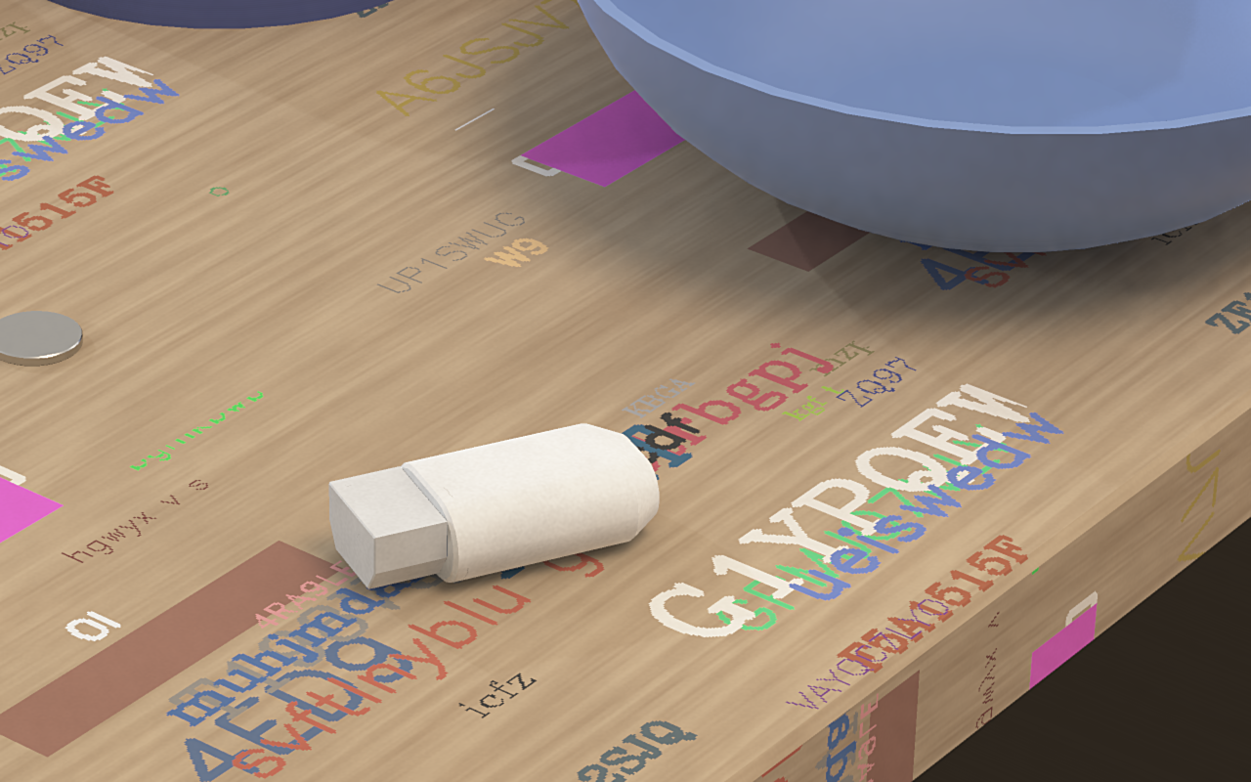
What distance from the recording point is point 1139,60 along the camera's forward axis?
3.447 ft

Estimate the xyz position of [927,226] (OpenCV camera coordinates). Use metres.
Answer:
(0.057, -0.031, 0.951)

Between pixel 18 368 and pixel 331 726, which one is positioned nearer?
pixel 331 726

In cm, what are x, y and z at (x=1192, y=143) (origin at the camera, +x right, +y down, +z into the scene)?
(10.5, -4.6, 92.9)

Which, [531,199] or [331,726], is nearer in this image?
[331,726]

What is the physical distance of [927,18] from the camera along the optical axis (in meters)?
1.062

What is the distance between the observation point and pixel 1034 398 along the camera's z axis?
0.937 meters

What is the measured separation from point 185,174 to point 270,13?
70 millimetres

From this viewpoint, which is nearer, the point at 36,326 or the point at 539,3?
the point at 36,326

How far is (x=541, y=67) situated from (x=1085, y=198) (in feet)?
0.524

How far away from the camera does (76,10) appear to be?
1.071 meters

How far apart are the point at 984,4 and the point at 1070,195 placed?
13.8 centimetres

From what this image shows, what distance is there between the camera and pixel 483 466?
34.60 inches

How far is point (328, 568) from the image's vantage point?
879 mm

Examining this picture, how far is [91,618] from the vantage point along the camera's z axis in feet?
2.831

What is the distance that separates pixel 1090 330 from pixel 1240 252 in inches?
1.82

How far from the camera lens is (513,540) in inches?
34.28

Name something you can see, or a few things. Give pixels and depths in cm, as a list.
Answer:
- coin (38, 338): 94.3 cm
